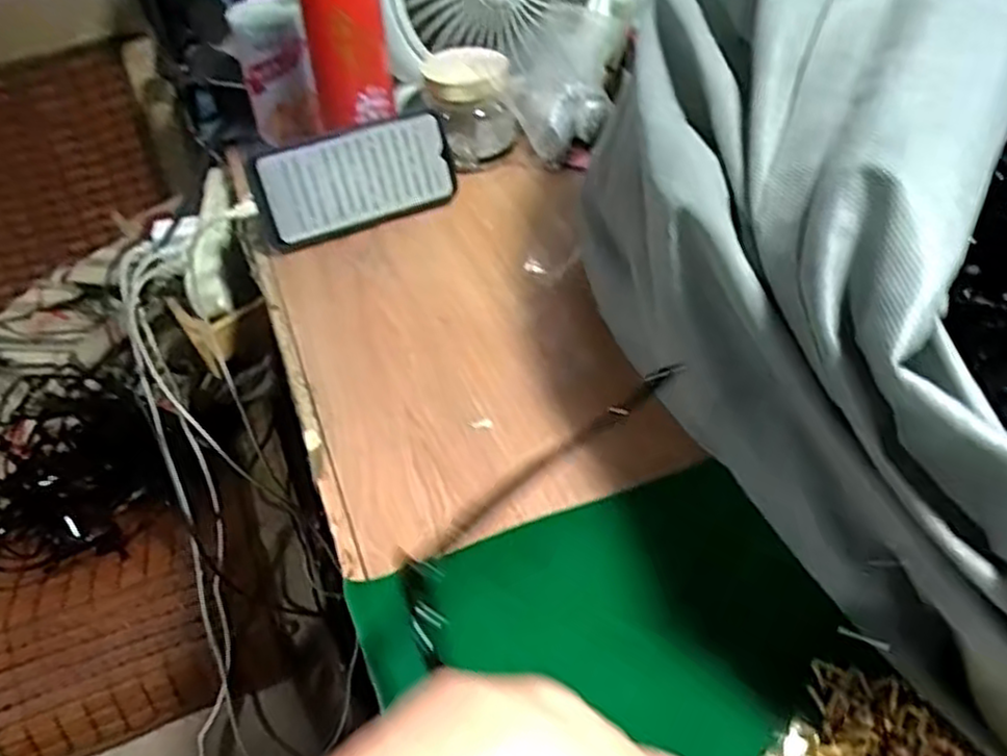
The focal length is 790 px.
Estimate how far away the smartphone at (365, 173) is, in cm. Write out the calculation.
Opposite edges: (258, 207), (449, 151)
Actual size across the line of sight ≈ 16.9 cm
Apparent size = √((449 - 258)² + (207 - 151)²) = 199 px
Depth = focal length × actual size / apparent size = 790 × 16.9 / 199 = 67.1 cm
